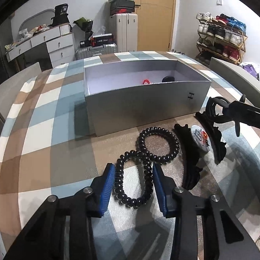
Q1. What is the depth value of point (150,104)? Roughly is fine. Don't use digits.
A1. fifteen centimetres

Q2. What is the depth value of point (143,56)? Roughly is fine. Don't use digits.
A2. forty-one centimetres

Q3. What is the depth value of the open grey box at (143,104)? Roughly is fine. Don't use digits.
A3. fourteen centimetres

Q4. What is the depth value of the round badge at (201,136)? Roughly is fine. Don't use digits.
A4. fourteen centimetres

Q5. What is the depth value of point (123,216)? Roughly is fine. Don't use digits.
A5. ten centimetres

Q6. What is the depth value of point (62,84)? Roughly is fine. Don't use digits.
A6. twenty-seven centimetres

